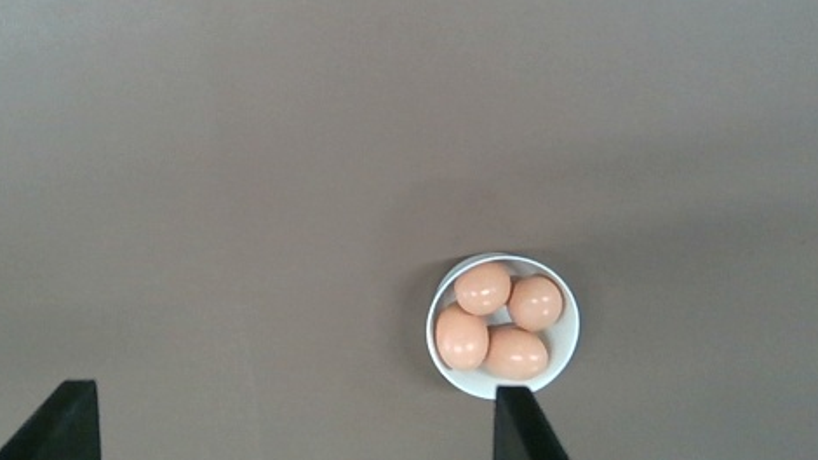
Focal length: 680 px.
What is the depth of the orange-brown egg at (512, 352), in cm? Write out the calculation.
Physical span ≈ 4.5 cm
Edge pixels: (489, 349), (547, 357)
Span in pixels = sqrt((547 - 489)^2 + (357 - 349)^2) = 59 px
Depth = focal length * physical span / span in pixels = 680 * 4.5 / 59 = 51.9 cm
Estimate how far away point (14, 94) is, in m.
0.535
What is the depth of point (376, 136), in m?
0.541
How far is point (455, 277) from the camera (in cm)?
54.5
